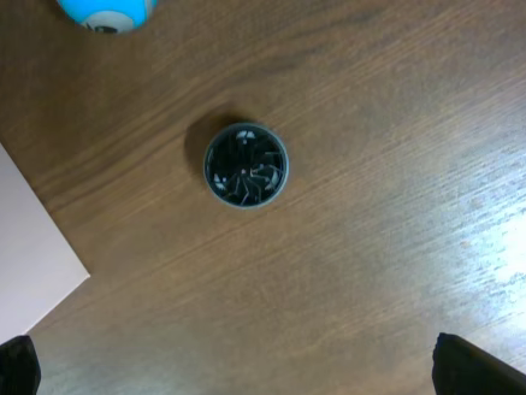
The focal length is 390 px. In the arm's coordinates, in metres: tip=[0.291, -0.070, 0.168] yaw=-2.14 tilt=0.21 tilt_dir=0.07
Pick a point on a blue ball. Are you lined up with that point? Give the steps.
Blue ball: pixel (117, 22)
Going straight down, the gripper lands at: (257, 207)
Gap right in the image ≈ -0.077 m
Gap up in the image ≈ 0.104 m
Image right, in the arm's axes = (cos(yaw), sin(yaw)) = (cos(-2.14), sin(-2.14)) = (-0.539, -0.842)
Image up, in the arm's axes = (-sin(yaw), cos(yaw)) = (0.842, -0.539)
Move = gap right * image right + gap up * image up = -0.077 * (-0.539, -0.842) + 0.104 * (0.842, -0.539) = (0.129, 0.009) m
New position = tip + move = (0.291, -0.070) + (0.129, 0.009) = (0.420, -0.061) m
Distance to move = sqrt(0.129^2 + 0.009^2) = 0.129 m
Lined up (within 0.02 m)? 0.129 >= 0.02, so no
